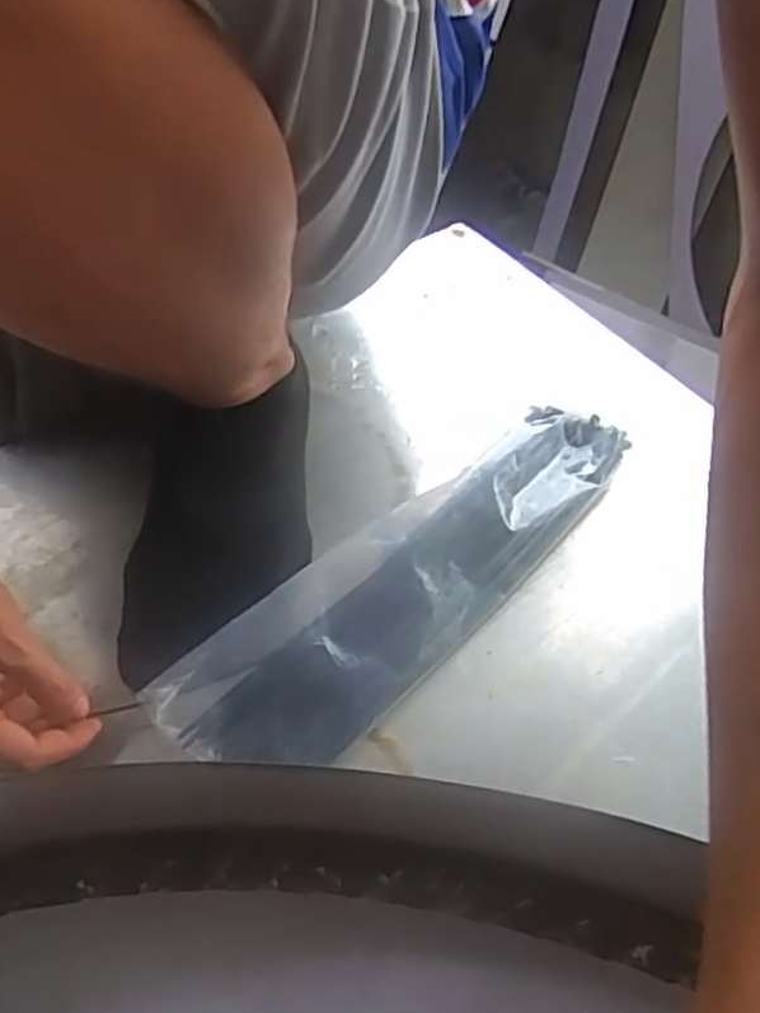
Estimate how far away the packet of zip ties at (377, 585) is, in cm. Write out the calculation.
Edge pixels: (191, 759), (625, 433)
Actual span ≈ 30.7 cm
Apparent span = sqrt((625 - 191)^2 + (759 - 433)^2) = 543 px
Focal length ≈ 790 px
Depth = focal length * actual span / apparent span = 790 * 30.7 / 543 = 44.7 cm
